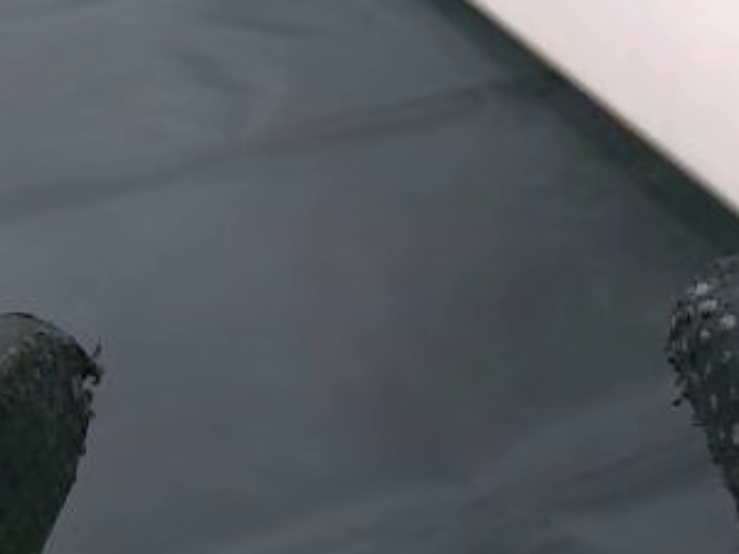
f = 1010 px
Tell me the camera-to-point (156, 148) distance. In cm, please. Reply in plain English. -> Somewhere near 38.6 cm.
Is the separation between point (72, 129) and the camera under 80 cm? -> Yes.
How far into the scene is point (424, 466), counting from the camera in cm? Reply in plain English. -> Somewhere near 25.1 cm.
